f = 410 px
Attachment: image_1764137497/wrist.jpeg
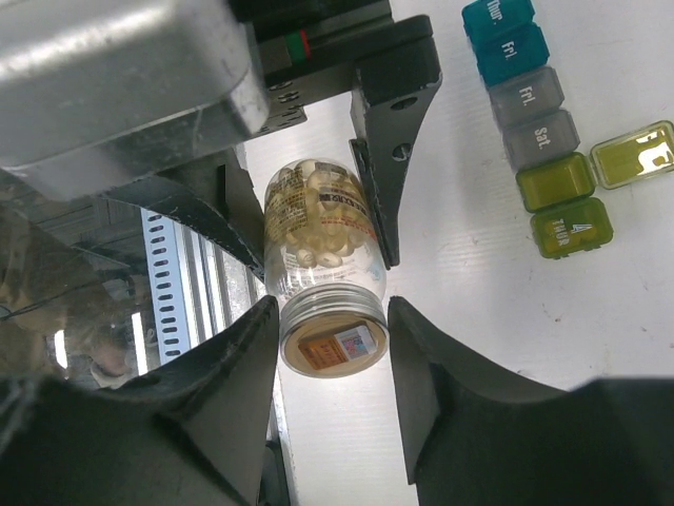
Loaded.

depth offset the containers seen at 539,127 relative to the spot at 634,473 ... 219 millimetres
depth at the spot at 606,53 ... 258 millimetres
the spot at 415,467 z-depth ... 96 millimetres
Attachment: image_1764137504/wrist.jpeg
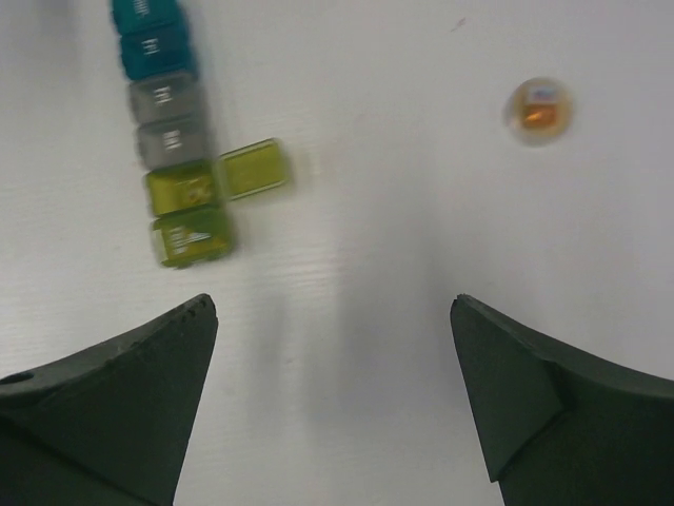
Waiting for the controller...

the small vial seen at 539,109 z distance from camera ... 247 millimetres
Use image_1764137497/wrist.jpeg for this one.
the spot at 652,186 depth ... 249 millimetres
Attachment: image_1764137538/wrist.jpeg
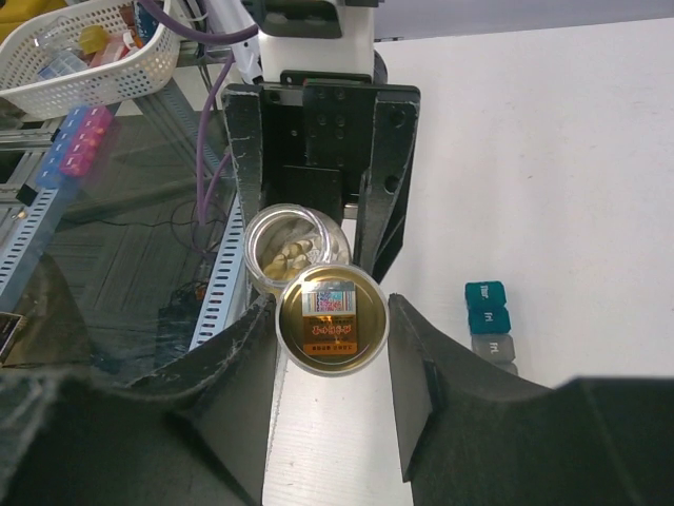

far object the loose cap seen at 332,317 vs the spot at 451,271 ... The spot at 451,271
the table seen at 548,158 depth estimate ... 522 millimetres
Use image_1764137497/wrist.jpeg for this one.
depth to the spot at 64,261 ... 439 millimetres
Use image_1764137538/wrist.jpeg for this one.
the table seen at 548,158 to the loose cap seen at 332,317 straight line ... 492 millimetres
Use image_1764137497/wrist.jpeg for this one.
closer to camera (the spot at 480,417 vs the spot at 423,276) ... The spot at 480,417
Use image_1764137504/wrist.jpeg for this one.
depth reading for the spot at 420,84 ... 263 millimetres
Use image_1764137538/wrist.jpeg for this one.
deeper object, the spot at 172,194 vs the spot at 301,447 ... The spot at 172,194
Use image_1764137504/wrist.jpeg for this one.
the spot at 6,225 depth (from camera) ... 260 millimetres
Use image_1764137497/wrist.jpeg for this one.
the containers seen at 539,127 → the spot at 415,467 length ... 227 millimetres
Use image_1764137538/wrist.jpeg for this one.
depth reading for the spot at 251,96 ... 203 millimetres
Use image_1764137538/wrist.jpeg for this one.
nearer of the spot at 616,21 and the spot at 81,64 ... The spot at 616,21
